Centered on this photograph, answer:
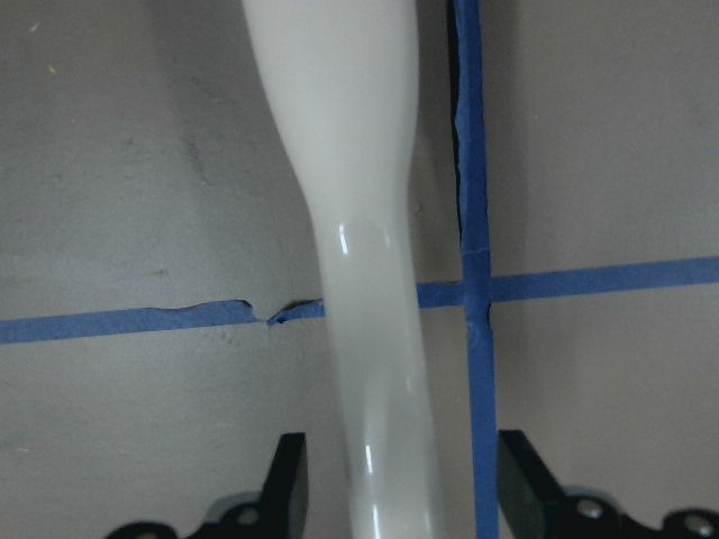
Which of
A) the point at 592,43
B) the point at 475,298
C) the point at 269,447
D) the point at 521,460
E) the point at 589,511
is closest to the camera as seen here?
the point at 589,511

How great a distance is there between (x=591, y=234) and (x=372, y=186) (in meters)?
0.099

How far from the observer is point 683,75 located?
0.161 metres

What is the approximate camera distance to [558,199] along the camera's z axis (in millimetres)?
177

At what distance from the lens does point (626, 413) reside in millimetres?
204

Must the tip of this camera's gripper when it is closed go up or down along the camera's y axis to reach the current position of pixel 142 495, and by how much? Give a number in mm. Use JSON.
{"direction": "down", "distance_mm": 42}

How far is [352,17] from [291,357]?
130 millimetres

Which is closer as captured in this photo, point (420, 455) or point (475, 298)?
point (420, 455)

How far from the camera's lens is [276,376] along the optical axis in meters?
0.207

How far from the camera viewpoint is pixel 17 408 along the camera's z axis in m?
0.218

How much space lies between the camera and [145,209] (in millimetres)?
185

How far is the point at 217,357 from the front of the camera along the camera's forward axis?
0.672 ft

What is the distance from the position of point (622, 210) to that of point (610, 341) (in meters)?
0.050

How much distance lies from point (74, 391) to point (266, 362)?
0.083m

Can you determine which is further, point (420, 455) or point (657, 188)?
point (657, 188)

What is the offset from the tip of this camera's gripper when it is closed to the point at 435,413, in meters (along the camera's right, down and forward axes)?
(0.018, 0.000, 0.050)

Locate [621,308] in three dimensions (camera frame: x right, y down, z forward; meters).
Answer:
(0.095, 0.013, 0.189)

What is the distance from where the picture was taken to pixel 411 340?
12.4 centimetres

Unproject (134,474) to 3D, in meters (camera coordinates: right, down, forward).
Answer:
(-0.099, 0.089, 0.227)

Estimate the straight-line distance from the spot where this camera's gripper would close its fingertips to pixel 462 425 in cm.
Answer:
5.7

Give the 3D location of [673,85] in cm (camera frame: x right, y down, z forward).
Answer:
(9.8, -5.8, 16.2)

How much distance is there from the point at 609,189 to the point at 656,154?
0.058ft

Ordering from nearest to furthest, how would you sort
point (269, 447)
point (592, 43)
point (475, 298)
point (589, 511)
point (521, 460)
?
point (589, 511) < point (521, 460) < point (592, 43) < point (475, 298) < point (269, 447)

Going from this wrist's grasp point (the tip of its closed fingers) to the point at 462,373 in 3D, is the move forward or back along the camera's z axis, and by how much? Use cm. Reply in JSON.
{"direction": "forward", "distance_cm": 4.1}

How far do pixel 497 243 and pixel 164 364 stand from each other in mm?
136

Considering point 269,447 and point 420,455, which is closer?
point 420,455

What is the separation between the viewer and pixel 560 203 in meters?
0.177
